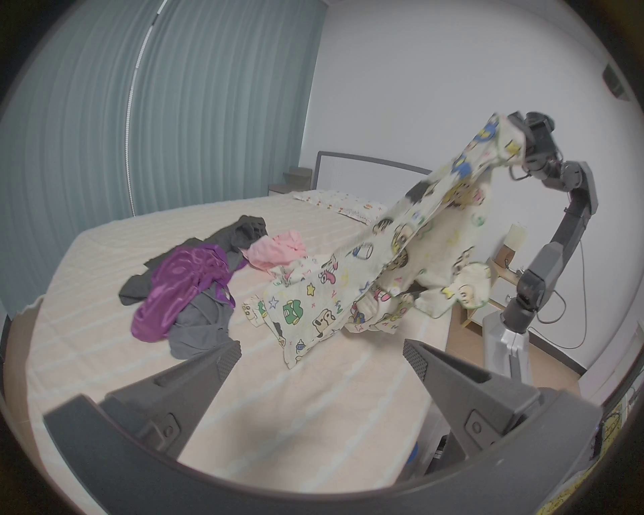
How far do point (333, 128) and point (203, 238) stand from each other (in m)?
1.543

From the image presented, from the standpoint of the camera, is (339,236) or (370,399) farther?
(339,236)

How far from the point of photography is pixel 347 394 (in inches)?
9.33

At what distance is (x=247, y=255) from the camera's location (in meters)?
0.499

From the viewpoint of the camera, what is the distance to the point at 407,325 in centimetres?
38.6

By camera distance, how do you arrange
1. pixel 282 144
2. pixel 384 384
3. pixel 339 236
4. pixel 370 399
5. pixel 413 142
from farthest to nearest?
pixel 282 144 > pixel 413 142 > pixel 339 236 > pixel 384 384 > pixel 370 399

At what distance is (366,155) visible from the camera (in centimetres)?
132.2

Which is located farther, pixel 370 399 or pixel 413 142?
pixel 413 142

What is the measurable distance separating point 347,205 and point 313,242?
0.565 m

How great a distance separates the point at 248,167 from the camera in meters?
1.427

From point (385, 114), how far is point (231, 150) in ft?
4.277

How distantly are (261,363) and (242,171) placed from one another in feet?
5.250

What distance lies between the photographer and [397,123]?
1.066m

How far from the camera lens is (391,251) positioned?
7.82 inches

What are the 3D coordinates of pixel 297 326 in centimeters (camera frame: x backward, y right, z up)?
(-28.8, -4.0, -12.0)

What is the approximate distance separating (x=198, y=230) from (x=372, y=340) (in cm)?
78.2

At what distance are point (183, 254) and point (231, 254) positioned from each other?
15.2 cm

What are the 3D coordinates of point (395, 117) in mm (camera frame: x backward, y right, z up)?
(-1059, 584, 1091)

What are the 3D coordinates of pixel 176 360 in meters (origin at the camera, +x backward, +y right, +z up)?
(-0.219, -0.252, -0.180)

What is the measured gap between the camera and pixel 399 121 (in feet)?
3.438

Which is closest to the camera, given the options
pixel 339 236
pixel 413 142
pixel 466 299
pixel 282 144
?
pixel 466 299

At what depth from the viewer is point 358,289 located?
0.742ft

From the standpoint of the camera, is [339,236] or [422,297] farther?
[339,236]
